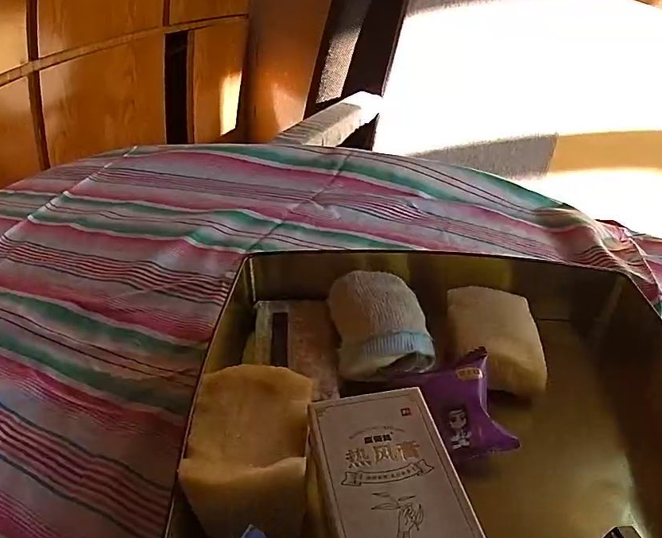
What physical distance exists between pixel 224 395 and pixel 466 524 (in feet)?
0.400

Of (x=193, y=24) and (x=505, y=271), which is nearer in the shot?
(x=505, y=271)

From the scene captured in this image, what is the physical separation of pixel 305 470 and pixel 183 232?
32.9 centimetres

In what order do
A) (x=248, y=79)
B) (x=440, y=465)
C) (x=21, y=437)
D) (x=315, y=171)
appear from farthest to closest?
(x=248, y=79), (x=315, y=171), (x=21, y=437), (x=440, y=465)

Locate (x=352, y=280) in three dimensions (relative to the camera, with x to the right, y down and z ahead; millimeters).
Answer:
(14, 7, 311)

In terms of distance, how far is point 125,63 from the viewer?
3.037ft

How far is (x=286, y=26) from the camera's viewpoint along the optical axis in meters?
1.300

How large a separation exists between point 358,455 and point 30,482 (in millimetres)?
198

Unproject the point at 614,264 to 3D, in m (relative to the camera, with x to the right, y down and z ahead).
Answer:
(0.256, -0.016, 0.396)

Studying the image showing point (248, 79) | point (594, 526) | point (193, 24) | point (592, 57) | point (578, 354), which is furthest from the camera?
point (248, 79)

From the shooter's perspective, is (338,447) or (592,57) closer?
(338,447)

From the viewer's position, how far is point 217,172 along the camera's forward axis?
0.576 meters

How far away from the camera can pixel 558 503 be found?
0.214m

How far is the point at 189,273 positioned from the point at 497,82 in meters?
0.808

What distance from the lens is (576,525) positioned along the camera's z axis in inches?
7.90

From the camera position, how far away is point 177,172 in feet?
1.939

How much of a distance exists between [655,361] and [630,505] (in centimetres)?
10.6

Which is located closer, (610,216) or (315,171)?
(315,171)

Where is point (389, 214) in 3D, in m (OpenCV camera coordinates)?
(0.056, -0.054, 0.485)

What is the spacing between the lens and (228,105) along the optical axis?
1332mm

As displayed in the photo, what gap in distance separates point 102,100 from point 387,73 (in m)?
0.600

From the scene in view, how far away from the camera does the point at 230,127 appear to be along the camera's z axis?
4.526 feet

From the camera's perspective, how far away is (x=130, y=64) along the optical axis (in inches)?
37.00
